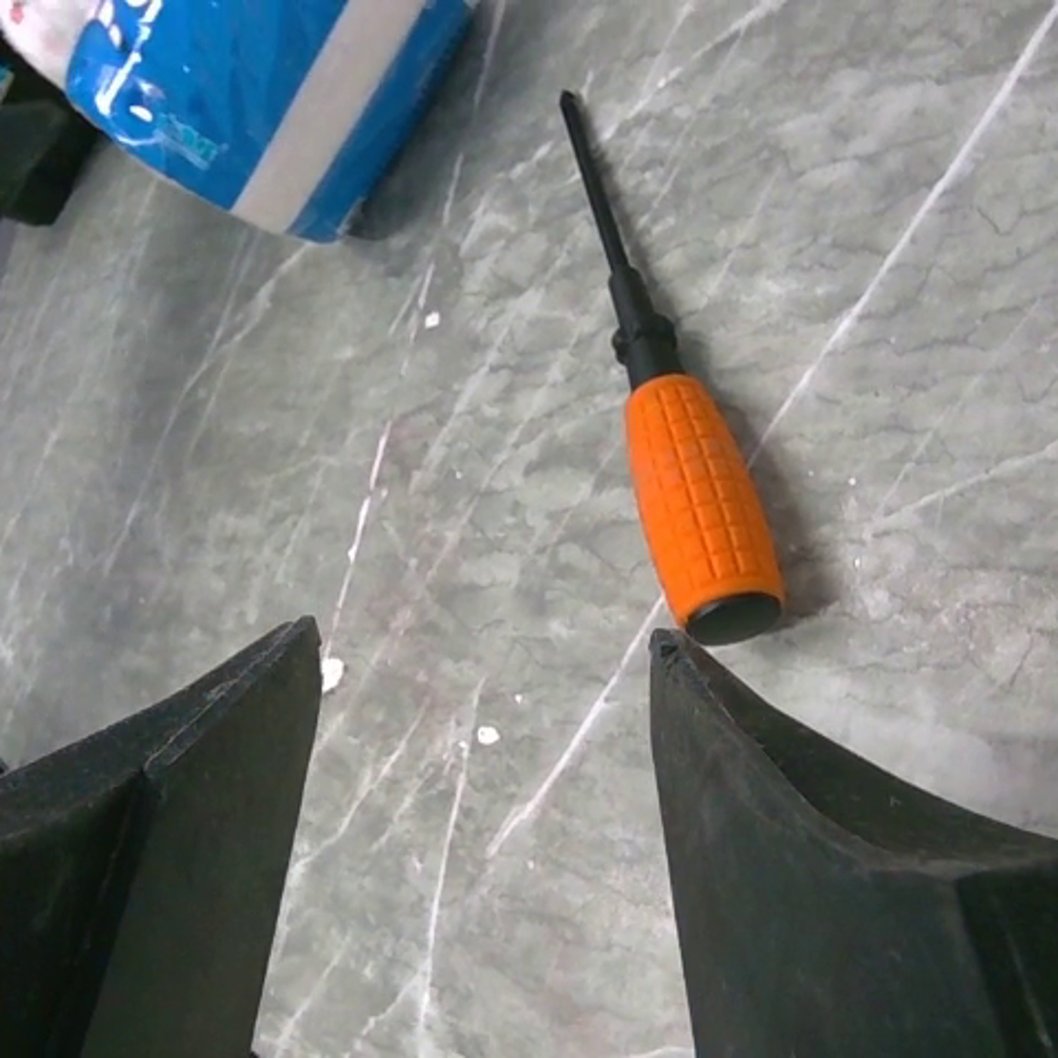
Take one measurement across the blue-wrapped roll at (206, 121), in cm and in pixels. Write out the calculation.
Real size ≈ 10.5 cm
Edge pixels: (91, 121), (415, 121)
Size in pixels = 415 - 91 = 324 px
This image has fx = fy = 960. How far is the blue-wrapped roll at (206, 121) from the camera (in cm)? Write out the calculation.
Depth = focal length * real size / size in pixels = 960 * 10.5 / 324 = 31.1 cm
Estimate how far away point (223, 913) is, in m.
0.10
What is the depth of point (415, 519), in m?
0.32
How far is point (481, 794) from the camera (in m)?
0.27
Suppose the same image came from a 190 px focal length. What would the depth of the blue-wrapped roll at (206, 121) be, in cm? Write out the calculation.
Depth = focal length * real size / size in pixels = 190 * 10.5 / 324 = 6.2 cm
